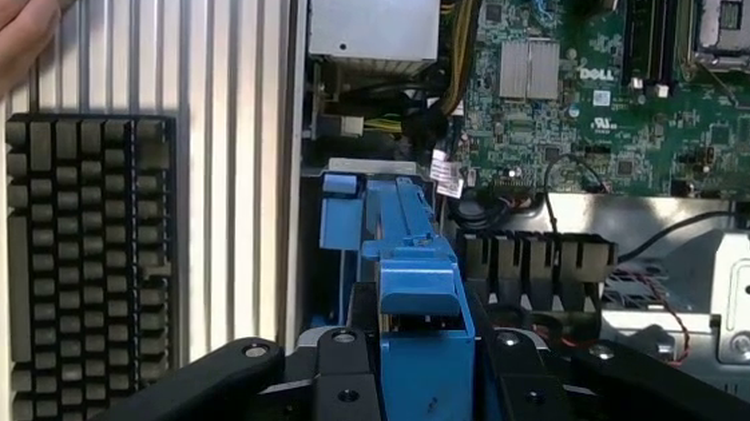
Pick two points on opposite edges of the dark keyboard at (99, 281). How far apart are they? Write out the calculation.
True size ≈ 12.2 cm
Opposite edges: (10, 283), (173, 281)
Apparent size = √((173 − 10)² + (283 − 281)²) = 163 px
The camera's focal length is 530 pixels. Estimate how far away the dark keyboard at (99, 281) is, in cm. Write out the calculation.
Distance = focal length × true size / apparent size = 530 × 12.2 / 163 = 39.7 cm
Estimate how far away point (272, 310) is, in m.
0.436
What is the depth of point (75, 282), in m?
0.404
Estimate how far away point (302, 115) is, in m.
0.279
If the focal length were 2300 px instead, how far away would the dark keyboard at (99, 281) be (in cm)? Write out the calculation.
Distance = focal length × true size / apparent size = 2300 × 12.2 / 163 = 172.1 cm
